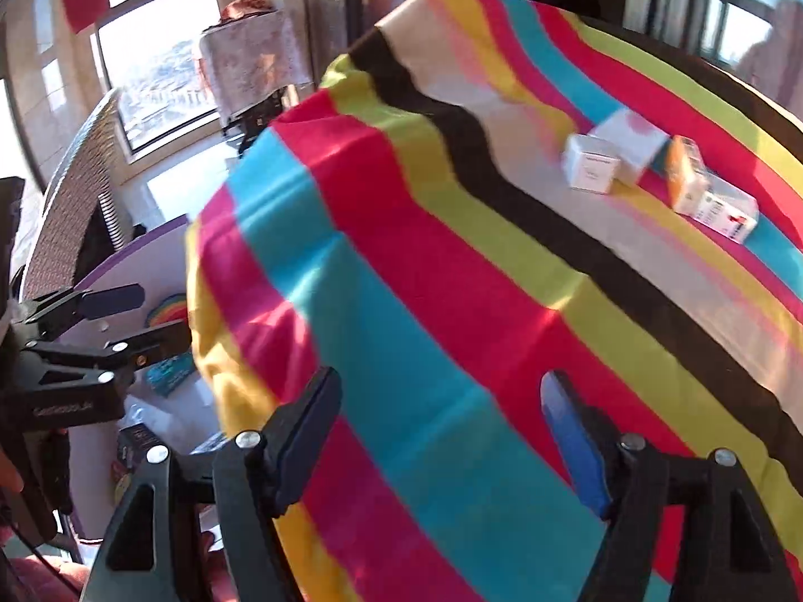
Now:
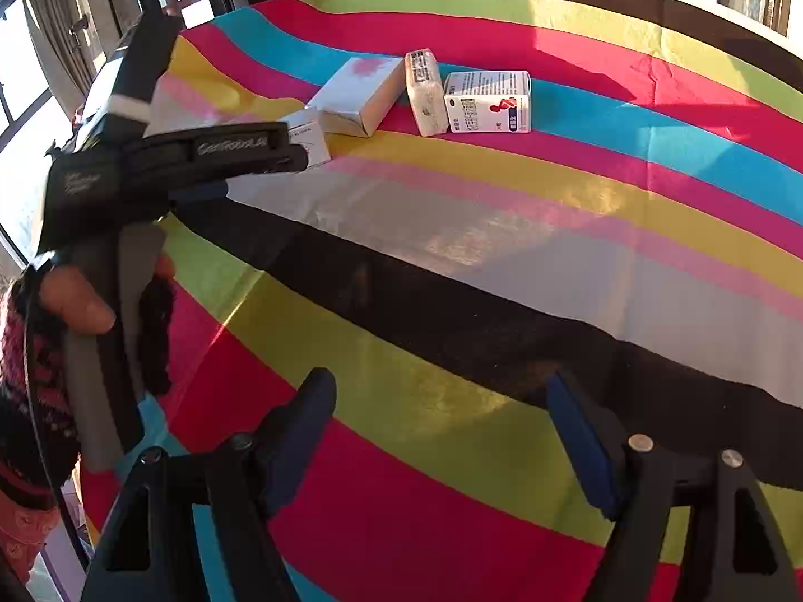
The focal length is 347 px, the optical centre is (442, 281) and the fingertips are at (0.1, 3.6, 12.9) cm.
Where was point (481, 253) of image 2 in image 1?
[728, 330]
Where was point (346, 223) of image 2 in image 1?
[641, 263]
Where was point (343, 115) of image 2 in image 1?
[626, 162]
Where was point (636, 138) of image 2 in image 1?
[797, 279]
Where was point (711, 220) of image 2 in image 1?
out of view
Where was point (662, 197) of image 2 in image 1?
out of view
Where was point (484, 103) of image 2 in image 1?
[727, 211]
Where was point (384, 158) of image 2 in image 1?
[650, 216]
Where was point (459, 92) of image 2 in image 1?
[715, 194]
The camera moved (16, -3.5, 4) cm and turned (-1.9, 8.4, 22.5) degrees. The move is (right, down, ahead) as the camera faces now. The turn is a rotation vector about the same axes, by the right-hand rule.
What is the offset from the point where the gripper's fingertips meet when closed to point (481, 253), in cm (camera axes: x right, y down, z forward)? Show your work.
In image 1: (728, 330)
Lens distortion: too large to triangulate
Estimated depth ≈ 18.1 cm
Right of the camera = (x - centre x) * depth / focal length = (481 - 442) * 18.1 / 347 = 2.0 cm
Down from the camera = (y - centre y) * depth / focal length = (253 - 281) * 18.1 / 347 = -1.5 cm
Offset = (right, down, depth) - fingertips = (2.0, -1.5, 18.1) - (0.1, 3.6, 12.9) = (1.9, -5.1, 5.2) cm
If I closed now, would that point be between the fingertips? no
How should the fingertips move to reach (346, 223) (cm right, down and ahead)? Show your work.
In image 1: (641, 263)
Lens distortion: too large to triangulate
Estimated depth ≈ 20.9 cm
Right of the camera ≈ -6.0 cm
Down from the camera ≈ -3.6 cm
Offset = (right, down, depth) - fingertips = (-6.0, -3.6, 20.9) - (0.1, 3.6, 12.9) = (-6.1, -7.2, 8.0) cm
If I closed now, would that point be between the fingertips? no
